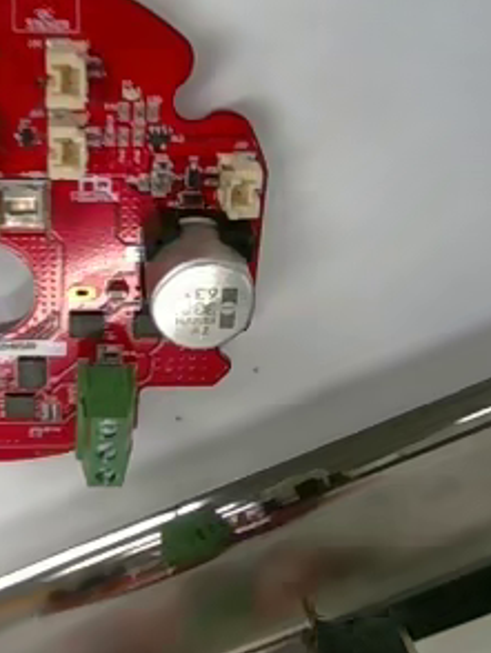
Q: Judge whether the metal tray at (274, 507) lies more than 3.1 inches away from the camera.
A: Yes
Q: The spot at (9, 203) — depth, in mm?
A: 131 millimeters
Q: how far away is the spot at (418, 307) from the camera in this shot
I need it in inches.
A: 6.5 inches
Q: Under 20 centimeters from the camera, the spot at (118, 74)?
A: Yes
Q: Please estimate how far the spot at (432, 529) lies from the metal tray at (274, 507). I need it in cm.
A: 2.8 centimeters
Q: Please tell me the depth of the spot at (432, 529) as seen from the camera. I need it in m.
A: 0.158 meters
